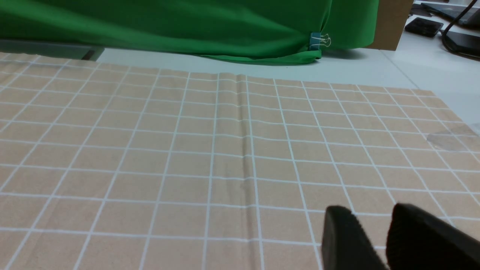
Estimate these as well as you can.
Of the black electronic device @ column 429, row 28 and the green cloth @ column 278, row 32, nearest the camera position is the green cloth.
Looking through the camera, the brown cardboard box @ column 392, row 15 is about 24.9 inches away.
